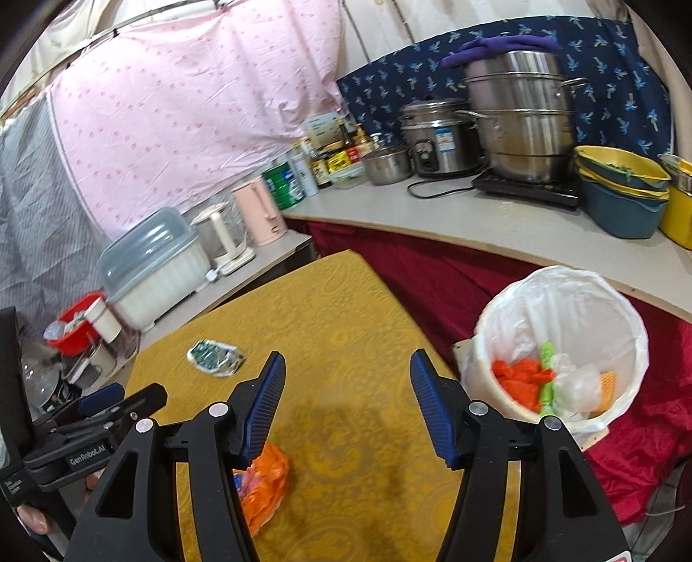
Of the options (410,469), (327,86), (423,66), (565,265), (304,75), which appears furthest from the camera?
(327,86)

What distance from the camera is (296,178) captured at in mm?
1042

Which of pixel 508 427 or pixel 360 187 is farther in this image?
pixel 360 187

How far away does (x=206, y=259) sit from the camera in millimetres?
826

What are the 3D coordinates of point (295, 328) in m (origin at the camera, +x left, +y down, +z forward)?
(0.092, 0.065, 0.458)

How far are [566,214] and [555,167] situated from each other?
11.3cm

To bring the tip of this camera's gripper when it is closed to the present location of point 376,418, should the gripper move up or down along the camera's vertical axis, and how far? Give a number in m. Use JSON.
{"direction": "down", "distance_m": 0.107}

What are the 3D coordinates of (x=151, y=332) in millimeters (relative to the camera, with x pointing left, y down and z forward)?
(653, 139, 709)

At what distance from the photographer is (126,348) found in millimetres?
651

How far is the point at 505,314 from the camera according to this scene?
335mm

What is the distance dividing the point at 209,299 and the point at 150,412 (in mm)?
691

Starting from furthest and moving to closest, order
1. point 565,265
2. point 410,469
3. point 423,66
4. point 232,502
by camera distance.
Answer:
point 423,66, point 565,265, point 410,469, point 232,502

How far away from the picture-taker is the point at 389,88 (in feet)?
2.994

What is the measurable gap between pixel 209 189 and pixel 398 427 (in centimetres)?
105.6

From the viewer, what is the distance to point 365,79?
3.108ft

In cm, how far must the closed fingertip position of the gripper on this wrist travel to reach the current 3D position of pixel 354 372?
22.4

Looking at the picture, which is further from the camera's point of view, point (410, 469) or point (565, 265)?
point (565, 265)

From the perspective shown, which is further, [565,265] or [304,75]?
[304,75]

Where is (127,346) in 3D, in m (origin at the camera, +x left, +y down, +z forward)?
(0.732, 0.187, 0.653)

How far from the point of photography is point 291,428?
298mm

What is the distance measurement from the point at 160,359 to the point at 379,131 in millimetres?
1312

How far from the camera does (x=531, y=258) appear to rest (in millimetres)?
363

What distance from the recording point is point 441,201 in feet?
2.073

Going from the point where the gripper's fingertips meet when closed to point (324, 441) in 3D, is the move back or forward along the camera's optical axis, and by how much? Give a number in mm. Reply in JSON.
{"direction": "forward", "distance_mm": 143}

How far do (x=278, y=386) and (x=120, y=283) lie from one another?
88.4 centimetres

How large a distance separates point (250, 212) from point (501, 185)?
2.644 feet

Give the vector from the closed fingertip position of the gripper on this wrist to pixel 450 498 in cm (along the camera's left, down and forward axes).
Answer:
(-9.3, 15.4, 4.9)
